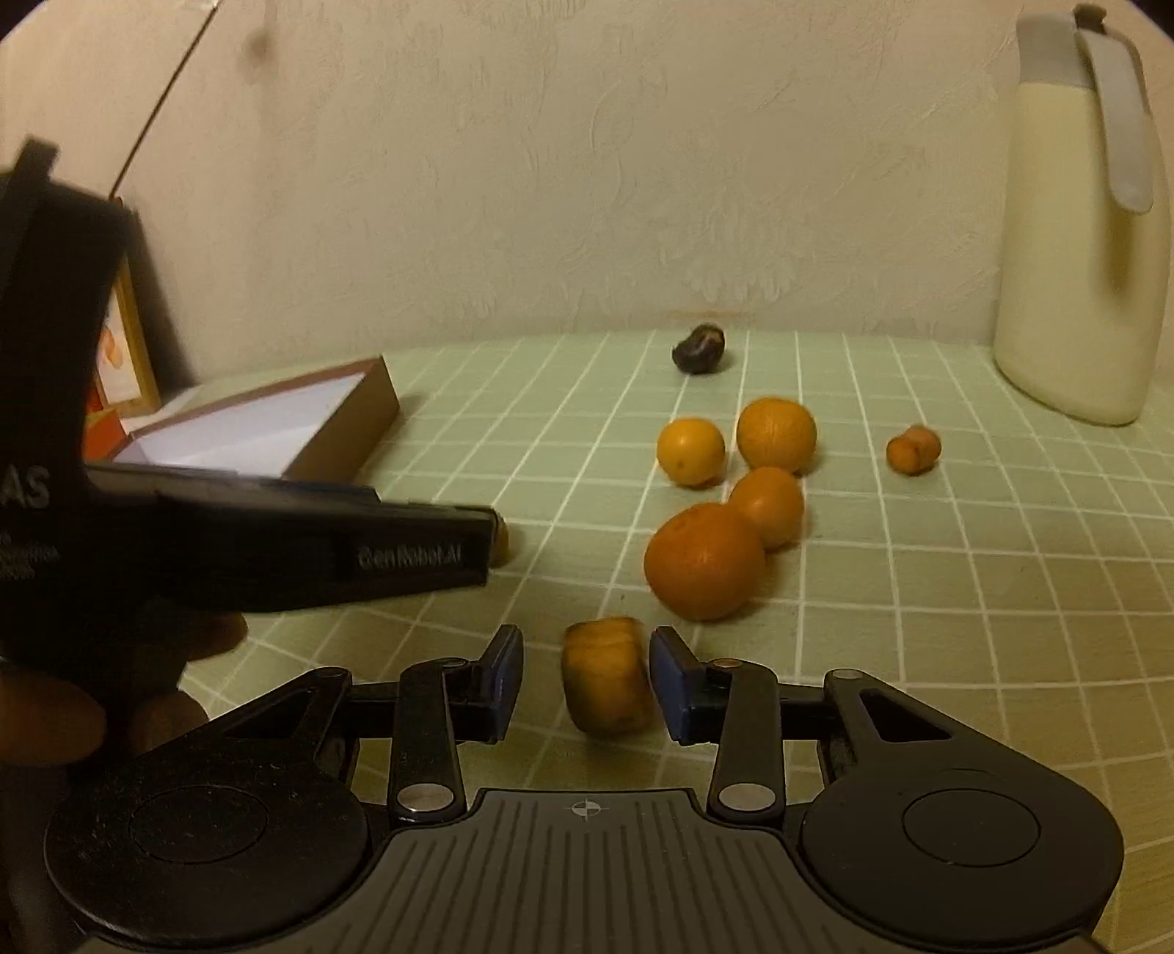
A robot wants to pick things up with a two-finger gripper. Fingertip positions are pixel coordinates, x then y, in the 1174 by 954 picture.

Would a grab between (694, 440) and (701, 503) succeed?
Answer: Yes

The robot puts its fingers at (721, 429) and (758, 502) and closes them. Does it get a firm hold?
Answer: No

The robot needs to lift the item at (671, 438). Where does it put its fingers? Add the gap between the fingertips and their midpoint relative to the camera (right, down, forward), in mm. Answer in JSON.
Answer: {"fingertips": [[655, 492], [732, 451]], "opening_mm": 50, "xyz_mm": [51, -17, 259]}

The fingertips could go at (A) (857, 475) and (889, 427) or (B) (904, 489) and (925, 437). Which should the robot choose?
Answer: B

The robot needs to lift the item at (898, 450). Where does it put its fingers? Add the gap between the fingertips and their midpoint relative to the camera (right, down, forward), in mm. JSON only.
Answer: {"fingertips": [[874, 446], [948, 478]], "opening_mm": 44, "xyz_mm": [161, -23, 241]}

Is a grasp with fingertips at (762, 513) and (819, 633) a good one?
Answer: No

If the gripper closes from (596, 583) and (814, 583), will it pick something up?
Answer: Yes

